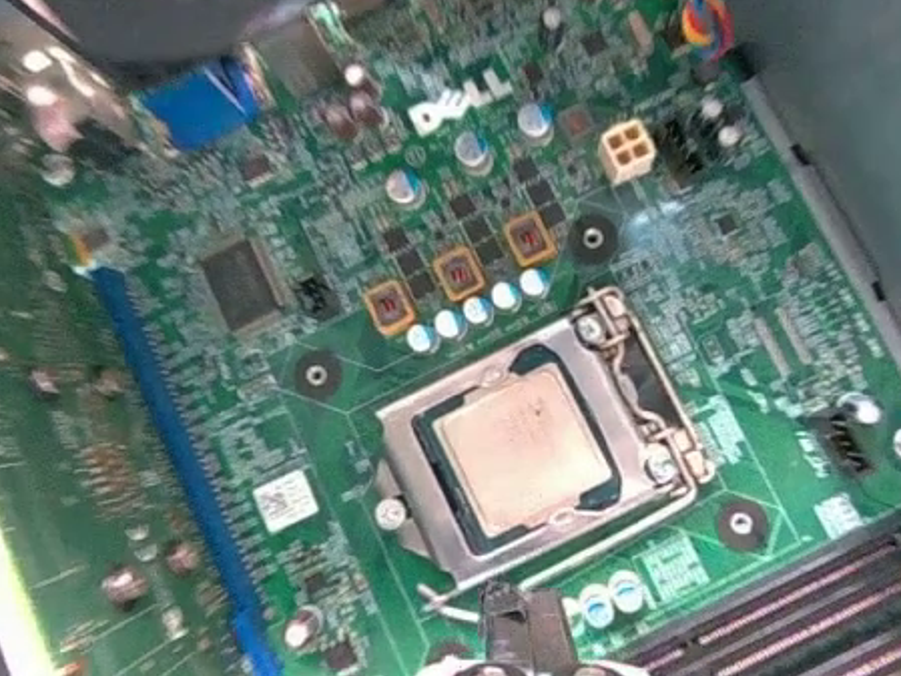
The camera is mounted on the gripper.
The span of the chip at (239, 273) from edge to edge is 1.6 cm.
